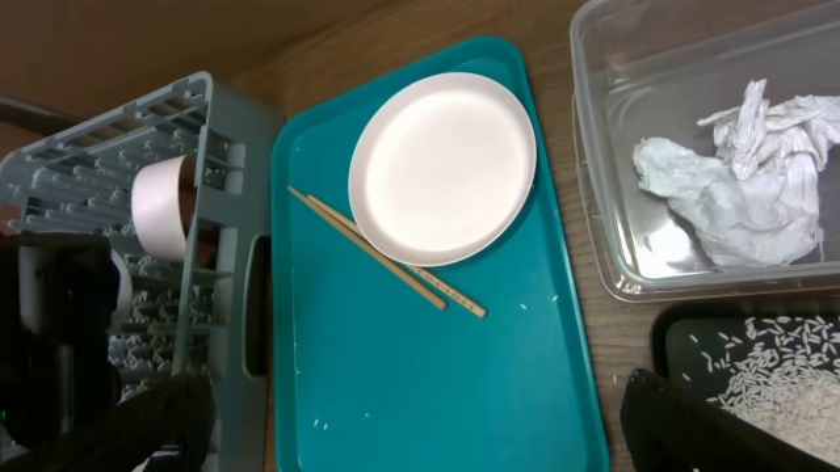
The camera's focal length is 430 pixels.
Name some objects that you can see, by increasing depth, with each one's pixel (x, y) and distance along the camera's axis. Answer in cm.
crumpled white tissue: [754, 203]; 26.1 cm
black tray: [679, 336]; 29.5 cm
clear plastic container: [643, 68]; 33.9 cm
wooden chopstick: [435, 281]; 38.5 cm
teal tray: [369, 376]; 39.9 cm
white cup: [163, 193]; 40.4 cm
white plate: [446, 164]; 40.6 cm
gray dish rack: [78, 178]; 65.2 cm

